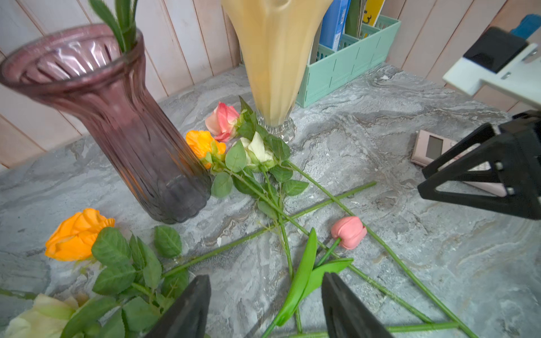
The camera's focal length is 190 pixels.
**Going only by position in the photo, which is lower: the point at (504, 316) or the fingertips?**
the point at (504, 316)

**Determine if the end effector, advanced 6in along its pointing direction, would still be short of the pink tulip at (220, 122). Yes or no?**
yes

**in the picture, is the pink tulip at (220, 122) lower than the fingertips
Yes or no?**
no

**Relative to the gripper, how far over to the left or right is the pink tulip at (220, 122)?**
left by 3.2in

